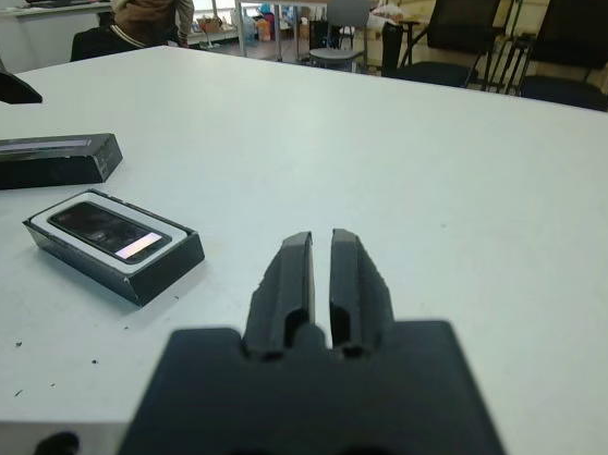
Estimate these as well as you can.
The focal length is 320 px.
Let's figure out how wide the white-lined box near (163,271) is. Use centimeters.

5.6 cm.

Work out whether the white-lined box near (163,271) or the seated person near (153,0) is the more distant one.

The seated person.

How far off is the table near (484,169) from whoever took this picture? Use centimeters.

35.3 cm.

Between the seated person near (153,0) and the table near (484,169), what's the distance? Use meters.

2.333 m.

